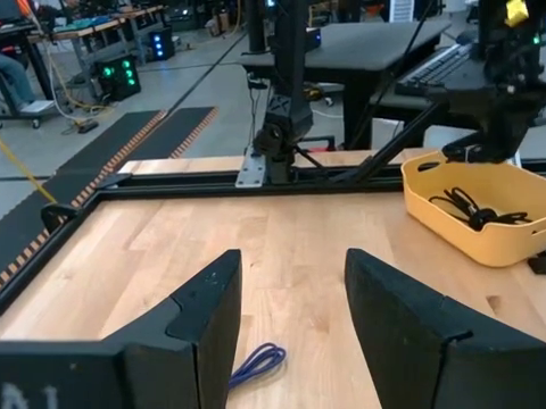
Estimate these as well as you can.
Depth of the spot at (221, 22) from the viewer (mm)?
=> 6617 millimeters
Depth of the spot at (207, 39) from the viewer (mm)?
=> 6766 millimeters
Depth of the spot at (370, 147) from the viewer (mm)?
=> 995 millimeters
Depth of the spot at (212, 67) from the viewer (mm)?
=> 5461 millimeters
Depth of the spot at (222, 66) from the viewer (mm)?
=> 5496 millimeters
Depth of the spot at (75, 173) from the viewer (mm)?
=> 2872 millimeters
